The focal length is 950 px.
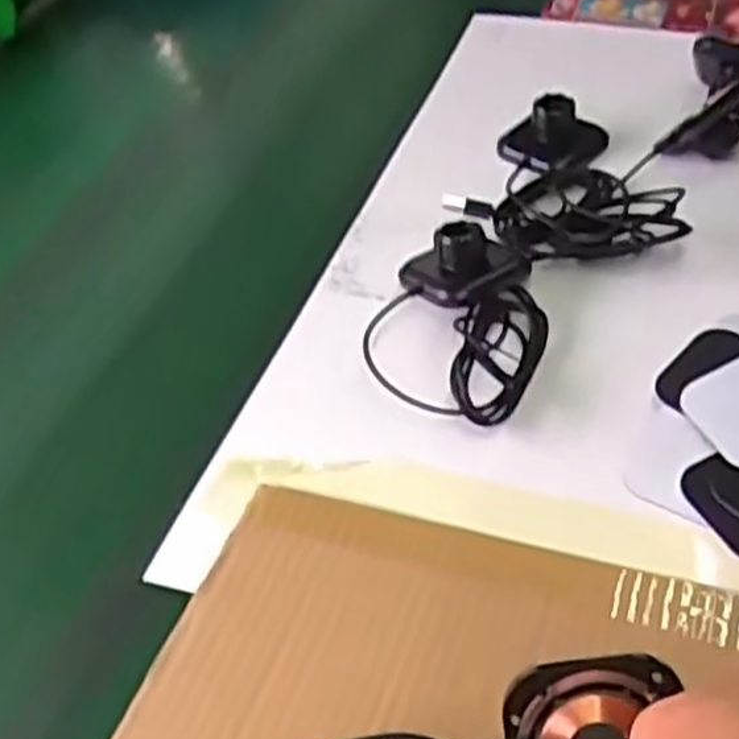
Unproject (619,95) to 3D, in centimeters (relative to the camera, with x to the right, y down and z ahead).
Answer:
(20.0, -21.8, 76.3)

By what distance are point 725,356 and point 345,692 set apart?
0.237m

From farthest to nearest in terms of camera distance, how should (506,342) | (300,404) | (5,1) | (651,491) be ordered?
(5,1) → (300,404) → (506,342) → (651,491)

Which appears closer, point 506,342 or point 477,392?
point 477,392

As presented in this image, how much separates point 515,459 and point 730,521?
9.8 cm

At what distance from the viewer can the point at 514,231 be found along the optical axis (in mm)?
535

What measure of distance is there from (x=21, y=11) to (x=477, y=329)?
53.2 centimetres

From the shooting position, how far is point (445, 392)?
1.446 ft

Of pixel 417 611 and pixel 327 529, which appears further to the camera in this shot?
pixel 327 529

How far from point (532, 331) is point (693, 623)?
0.563 ft

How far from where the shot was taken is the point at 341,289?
533 millimetres

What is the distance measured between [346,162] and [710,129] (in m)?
0.656

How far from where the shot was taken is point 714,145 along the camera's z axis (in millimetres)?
572

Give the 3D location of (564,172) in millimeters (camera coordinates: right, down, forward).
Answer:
(116, -116, 565)

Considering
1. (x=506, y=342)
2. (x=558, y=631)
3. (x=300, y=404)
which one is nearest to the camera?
(x=558, y=631)

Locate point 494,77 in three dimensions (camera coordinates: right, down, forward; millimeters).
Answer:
(105, -243, 808)

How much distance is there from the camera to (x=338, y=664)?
0.354 metres

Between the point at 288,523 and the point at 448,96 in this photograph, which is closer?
the point at 288,523

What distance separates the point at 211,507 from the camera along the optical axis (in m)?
0.429

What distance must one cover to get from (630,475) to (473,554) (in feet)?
0.273

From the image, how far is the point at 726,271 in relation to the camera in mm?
521

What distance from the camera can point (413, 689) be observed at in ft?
1.116

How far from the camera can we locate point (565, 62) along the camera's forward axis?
2.511 ft
